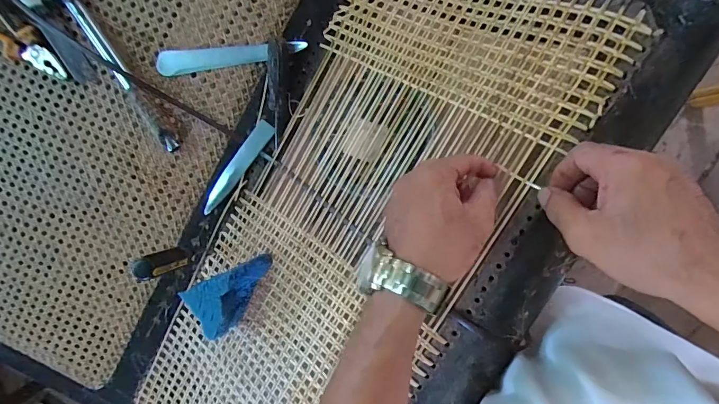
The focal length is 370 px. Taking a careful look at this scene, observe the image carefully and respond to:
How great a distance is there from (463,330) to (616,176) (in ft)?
0.611

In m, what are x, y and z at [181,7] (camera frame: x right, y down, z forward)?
(-0.214, -0.234, 0.445)

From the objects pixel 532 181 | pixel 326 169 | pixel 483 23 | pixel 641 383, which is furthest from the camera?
pixel 326 169

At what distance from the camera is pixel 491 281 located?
34.0cm

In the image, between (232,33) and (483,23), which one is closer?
(483,23)

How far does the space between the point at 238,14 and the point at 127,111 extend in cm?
18.4

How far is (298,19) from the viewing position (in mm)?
443

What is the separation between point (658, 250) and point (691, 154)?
122.8 centimetres

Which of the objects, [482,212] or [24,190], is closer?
[482,212]

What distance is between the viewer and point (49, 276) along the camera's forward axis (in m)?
0.500

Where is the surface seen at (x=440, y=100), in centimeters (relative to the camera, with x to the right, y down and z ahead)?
(8.3, -10.5, 38.1)

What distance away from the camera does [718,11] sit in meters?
0.301

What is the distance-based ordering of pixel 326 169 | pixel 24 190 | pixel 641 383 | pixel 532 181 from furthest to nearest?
pixel 24 190
pixel 326 169
pixel 532 181
pixel 641 383

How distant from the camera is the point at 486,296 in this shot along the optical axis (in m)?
0.342

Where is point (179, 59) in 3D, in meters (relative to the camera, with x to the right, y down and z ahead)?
(-0.222, -0.176, 0.455)

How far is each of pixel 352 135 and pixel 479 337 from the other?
250 mm

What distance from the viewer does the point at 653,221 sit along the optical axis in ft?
0.739

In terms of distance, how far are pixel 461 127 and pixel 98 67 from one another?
1.428ft

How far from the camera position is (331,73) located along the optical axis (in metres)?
0.441

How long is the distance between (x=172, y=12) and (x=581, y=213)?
1.597ft

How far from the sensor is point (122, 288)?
50.3 centimetres

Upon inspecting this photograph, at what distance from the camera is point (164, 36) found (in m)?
0.452

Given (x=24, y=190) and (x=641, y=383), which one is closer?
(x=641, y=383)
